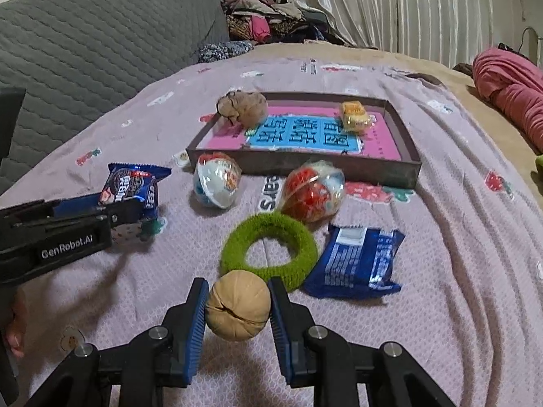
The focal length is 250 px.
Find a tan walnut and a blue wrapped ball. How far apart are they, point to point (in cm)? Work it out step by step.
Tan walnut: pixel (237, 309), depth ~ 9.7 cm
Blue wrapped ball: pixel (217, 180), depth ~ 24.9 cm
Gap in the image plane ~ 7.9 cm
Depth gap = 24.9 - 9.7 = 15.2 cm
Total distance = sqrt(gap in the image plane**2 + depth gap**2) = sqrt(7.9**2 + 15.2**2) = 17.1 cm
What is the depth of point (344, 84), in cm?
50.2
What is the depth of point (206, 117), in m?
0.46
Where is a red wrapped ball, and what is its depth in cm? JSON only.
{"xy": [313, 190], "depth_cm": 20.3}
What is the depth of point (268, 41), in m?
1.46
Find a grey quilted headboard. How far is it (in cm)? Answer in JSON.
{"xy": [57, 57], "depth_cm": 48.3}
